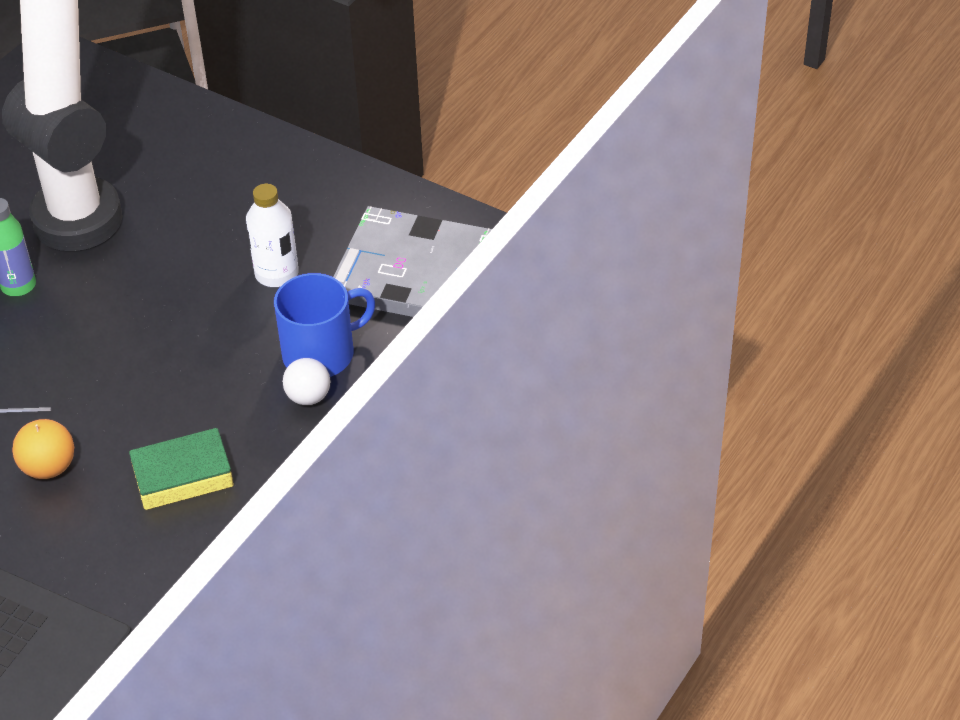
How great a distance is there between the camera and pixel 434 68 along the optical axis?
398.9cm

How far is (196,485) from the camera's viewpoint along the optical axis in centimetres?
220.9

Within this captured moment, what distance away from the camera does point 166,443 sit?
2239mm

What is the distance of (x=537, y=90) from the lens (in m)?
3.932

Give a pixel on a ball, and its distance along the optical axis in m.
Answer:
(306, 381), 2.275 m

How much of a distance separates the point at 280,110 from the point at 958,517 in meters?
1.422

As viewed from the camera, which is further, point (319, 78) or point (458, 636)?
point (319, 78)

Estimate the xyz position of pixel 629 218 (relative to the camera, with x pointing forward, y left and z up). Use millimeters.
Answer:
(1968, -153, 145)

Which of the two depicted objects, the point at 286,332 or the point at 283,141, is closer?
the point at 286,332

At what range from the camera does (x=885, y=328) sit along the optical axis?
136.06 inches

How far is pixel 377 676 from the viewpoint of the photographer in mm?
1857

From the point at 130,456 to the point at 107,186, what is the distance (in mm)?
470

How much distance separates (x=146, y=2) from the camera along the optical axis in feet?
10.285

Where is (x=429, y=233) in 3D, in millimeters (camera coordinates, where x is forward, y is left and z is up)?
(2481, 65, 163)

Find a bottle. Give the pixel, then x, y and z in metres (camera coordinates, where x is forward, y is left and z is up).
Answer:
[271, 238], at (2.391, 0.259, 0.151)

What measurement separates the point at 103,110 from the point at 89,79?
7.5cm

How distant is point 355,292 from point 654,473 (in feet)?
1.434

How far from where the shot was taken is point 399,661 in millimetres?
1892
